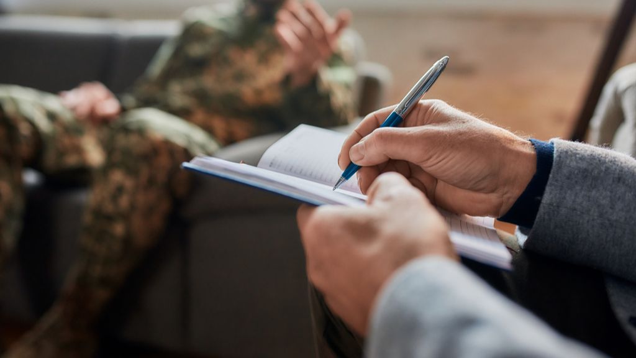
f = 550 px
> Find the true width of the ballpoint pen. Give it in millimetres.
About 10 mm
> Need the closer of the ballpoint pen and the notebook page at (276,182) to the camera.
The notebook page
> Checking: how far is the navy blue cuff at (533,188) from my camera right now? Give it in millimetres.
About 415 mm
